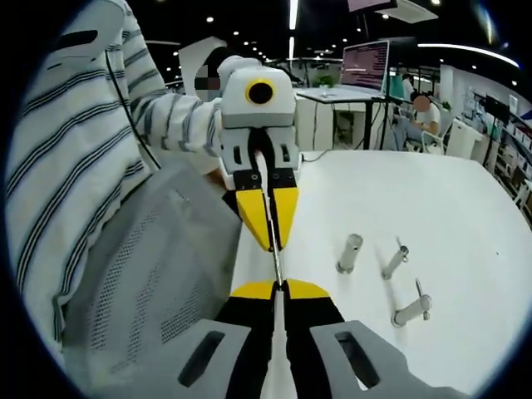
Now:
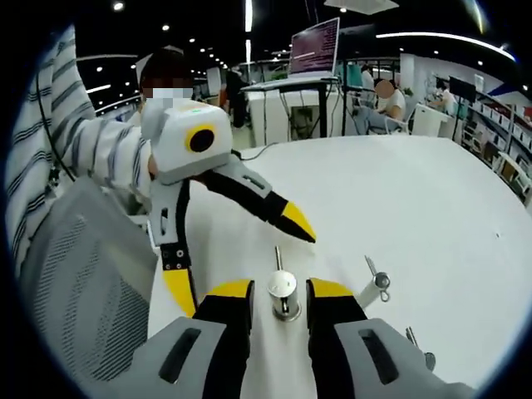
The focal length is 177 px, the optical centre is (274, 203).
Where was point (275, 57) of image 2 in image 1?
[318, 56]
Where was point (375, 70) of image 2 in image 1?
[415, 78]
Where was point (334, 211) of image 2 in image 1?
[376, 211]
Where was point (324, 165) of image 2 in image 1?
[370, 174]
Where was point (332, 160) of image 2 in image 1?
[375, 172]
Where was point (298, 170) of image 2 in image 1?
[350, 177]
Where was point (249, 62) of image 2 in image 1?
[292, 58]
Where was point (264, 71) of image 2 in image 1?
[308, 68]
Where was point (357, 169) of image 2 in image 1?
[394, 181]
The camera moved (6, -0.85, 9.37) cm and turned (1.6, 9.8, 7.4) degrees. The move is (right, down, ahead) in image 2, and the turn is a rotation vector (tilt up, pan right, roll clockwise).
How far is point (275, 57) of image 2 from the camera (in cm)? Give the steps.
Same point in image 1: (318, 56)
Lens distortion: too large to triangulate
Depth ≈ 384.6 cm
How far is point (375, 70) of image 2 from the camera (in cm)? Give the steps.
Same point in image 1: (415, 78)
Lens distortion: too large to triangulate
Depth ≈ 341.8 cm
